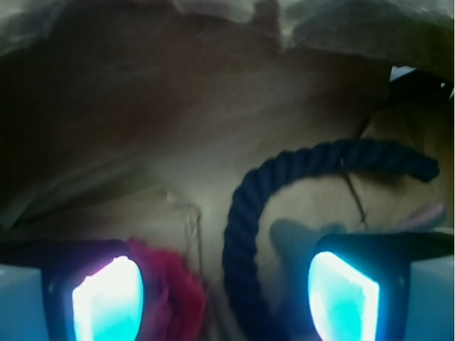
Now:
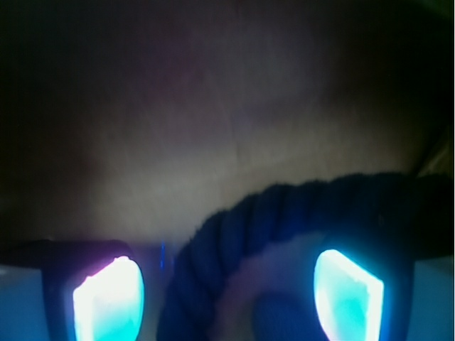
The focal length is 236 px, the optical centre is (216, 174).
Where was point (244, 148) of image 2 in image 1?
[262, 135]
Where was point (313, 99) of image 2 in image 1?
[298, 105]
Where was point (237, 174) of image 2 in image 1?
[259, 150]
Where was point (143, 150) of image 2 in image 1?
[202, 139]
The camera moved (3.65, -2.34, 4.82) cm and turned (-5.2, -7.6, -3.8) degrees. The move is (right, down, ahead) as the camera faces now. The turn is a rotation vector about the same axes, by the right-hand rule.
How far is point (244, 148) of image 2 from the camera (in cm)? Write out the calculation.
Same point in image 1: (262, 135)
Lens distortion: small
With the camera's turn undone = (262, 135) rotated by (5.2, 7.6, 3.8) degrees = (300, 115)
Shift in x = 300 - 244 = 56 px
Pixels from centre = 300 - 216 = 84 px
Depth = (focal length * move right - pixels from centre * move ahead) / shift = (236 * 3.65 - 84 * 4.82) / 56 = (861.4 - 404.88) / 56 = 456.52 / 56 = 8.2 cm
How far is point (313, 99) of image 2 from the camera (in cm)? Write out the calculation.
Same point in image 1: (298, 105)
Lens distortion: small
With the camera's turn undone = (298, 105) rotated by (5.2, 7.6, 3.8) degrees = (344, 83)
Shift in x = 344 - 313 = 31 px
Pixels from centre = 344 - 216 = 128 px
Depth = (focal length * move right - pixels from centre * move ahead) / shift = (236 * 3.65 - 128 * 4.82) / 31 = (861.4 - 616.96) / 31 = 244.44 / 31 = 7.9 cm
